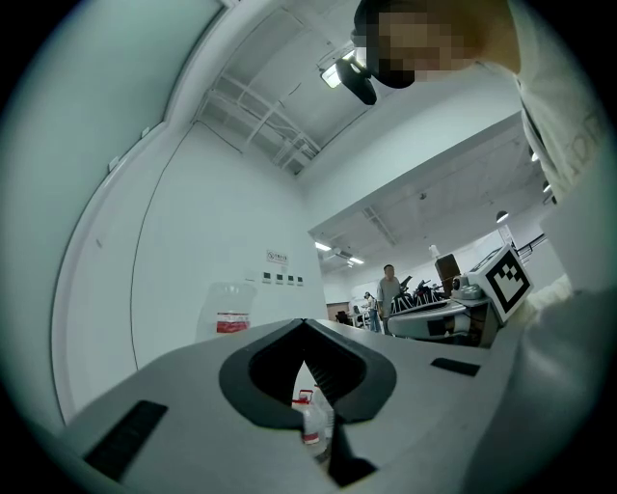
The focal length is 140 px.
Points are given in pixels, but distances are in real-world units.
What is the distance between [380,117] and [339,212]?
65.21 inches

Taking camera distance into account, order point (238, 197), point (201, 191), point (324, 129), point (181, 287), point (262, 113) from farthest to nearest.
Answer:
1. point (324, 129)
2. point (262, 113)
3. point (238, 197)
4. point (201, 191)
5. point (181, 287)

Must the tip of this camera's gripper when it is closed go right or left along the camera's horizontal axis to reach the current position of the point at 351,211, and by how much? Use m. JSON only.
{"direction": "right", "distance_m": 0.548}

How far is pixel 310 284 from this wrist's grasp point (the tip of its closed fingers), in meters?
1.62

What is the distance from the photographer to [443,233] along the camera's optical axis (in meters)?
4.60

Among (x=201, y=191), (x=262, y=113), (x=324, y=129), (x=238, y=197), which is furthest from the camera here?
(x=324, y=129)

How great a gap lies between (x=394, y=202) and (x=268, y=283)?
3905mm

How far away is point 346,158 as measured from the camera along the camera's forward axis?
1.94 m

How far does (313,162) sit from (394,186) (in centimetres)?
148.0

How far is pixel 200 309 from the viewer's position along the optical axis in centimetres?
74.8

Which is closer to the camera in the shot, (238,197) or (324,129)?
(238,197)

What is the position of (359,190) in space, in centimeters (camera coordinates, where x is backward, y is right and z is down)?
(-165.4, 62.0, -67.2)

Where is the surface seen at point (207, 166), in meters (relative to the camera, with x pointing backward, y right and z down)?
(-1.171, -0.997, -0.789)

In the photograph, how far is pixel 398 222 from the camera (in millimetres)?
4512

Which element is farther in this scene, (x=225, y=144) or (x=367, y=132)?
(x=367, y=132)

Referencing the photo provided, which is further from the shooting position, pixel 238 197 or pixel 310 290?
pixel 310 290

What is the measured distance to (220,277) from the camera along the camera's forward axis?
37.05 inches

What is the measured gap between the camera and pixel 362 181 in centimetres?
164.4

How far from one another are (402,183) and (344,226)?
2.97m

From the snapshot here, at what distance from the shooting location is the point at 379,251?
6.30 m

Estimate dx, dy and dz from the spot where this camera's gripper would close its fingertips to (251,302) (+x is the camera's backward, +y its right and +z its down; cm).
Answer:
(-69.5, -34.9, 28.7)

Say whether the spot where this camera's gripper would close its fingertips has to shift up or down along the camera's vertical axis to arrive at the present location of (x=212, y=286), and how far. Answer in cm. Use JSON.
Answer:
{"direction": "down", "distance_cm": 18.1}

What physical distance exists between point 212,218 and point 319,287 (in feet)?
4.54

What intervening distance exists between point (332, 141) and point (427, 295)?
2746mm

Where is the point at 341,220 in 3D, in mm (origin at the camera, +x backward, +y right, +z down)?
(-1954, 462, -348)

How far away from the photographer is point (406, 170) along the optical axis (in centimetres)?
127.9

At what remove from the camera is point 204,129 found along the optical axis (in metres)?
1.26
